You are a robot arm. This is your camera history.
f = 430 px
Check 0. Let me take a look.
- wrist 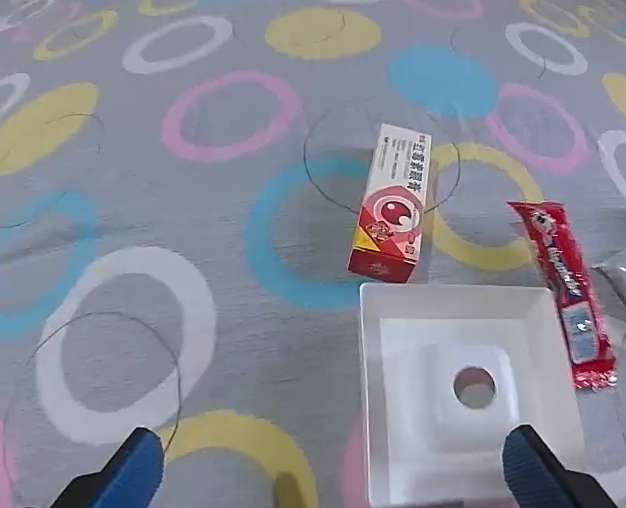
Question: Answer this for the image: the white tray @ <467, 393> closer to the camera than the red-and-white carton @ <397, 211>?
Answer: yes

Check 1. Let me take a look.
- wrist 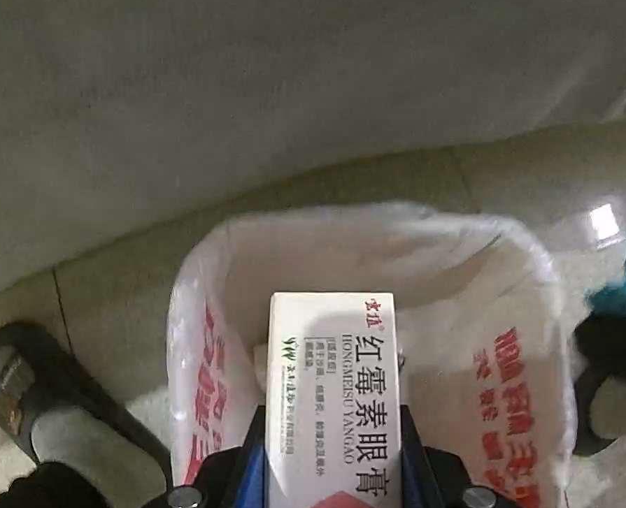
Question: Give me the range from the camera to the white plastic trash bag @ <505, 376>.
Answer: 274 mm

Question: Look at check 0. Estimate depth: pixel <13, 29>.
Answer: 449 mm

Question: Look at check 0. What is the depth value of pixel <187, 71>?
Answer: 334 mm

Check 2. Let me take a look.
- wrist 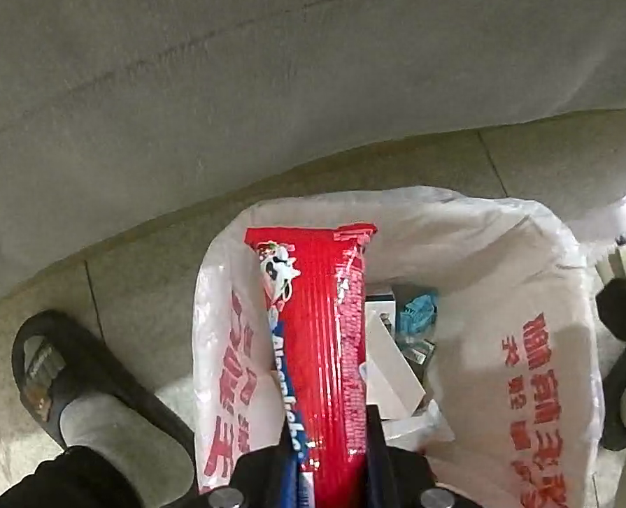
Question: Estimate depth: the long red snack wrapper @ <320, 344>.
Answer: 103 mm

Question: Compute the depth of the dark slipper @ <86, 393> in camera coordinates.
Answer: 351 mm

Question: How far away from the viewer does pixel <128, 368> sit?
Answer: 431 mm

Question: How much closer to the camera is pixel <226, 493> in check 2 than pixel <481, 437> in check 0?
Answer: 87 mm

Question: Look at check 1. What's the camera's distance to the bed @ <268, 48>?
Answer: 132 mm

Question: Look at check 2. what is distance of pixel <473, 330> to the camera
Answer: 356 mm

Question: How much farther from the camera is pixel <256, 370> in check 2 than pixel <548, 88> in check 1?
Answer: 83 mm

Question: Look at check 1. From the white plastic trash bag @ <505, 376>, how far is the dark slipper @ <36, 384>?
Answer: 407 mm

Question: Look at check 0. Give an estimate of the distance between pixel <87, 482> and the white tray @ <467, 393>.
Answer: 150 mm

